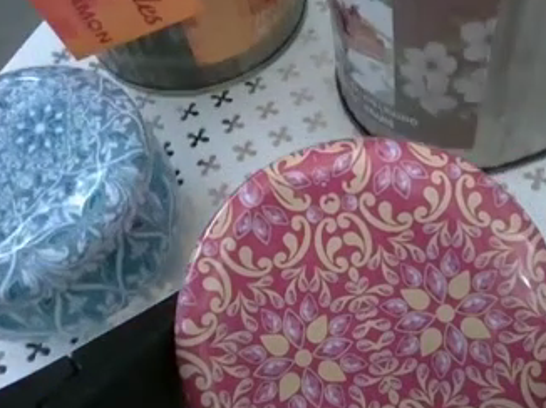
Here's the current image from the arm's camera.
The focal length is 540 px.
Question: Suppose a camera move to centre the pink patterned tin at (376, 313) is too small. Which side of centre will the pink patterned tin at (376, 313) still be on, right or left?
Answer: right

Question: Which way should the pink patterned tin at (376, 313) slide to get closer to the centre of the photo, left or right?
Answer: left

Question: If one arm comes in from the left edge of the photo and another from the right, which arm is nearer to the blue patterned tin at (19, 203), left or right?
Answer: left

